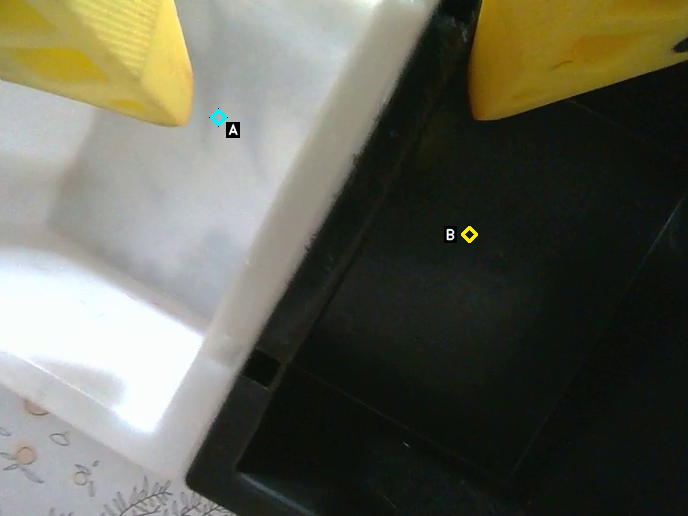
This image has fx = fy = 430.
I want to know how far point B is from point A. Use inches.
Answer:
approx. 4.3 inches
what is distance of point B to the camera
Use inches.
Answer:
approx. 6.6 inches
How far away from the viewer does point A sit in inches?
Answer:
approx. 6.6 inches
